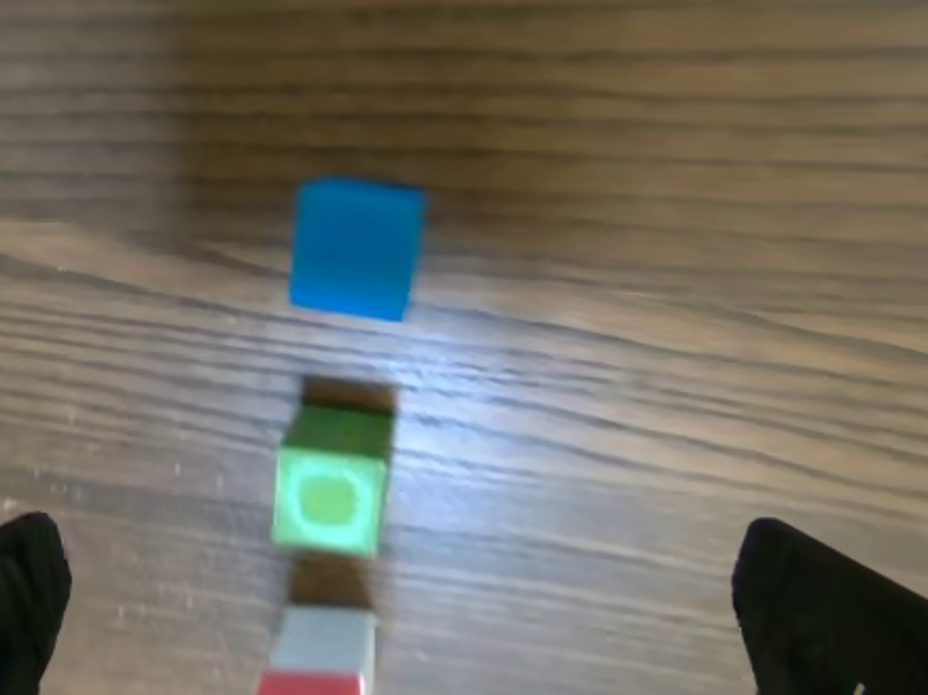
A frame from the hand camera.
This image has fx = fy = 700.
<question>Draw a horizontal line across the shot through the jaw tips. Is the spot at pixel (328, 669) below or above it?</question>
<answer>below</answer>
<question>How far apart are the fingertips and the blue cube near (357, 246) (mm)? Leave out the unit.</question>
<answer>70</answer>
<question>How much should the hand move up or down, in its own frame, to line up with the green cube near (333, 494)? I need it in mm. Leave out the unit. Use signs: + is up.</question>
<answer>-37</answer>
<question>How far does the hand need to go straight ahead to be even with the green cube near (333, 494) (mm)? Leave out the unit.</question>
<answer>54</answer>
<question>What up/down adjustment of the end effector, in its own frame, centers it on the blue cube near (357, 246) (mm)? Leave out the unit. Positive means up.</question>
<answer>21</answer>
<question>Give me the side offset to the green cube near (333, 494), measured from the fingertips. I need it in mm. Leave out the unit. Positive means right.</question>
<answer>-17</answer>
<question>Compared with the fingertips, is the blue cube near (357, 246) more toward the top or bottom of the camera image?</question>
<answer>top</answer>
